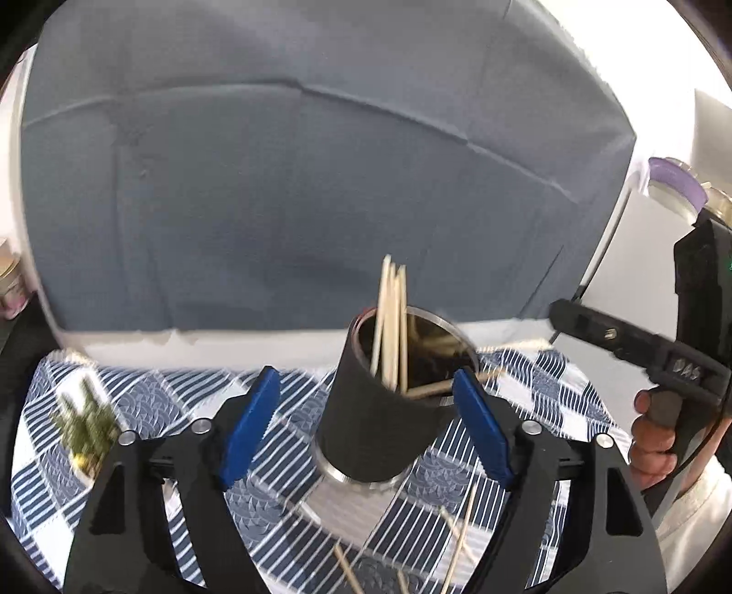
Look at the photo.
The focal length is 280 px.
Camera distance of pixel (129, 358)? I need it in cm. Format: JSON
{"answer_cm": 30.8}
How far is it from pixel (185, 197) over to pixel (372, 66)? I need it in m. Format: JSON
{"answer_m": 0.234}
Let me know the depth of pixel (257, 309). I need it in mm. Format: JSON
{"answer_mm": 351}
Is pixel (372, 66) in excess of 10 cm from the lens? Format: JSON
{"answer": true}
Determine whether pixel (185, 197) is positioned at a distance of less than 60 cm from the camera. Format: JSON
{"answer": true}
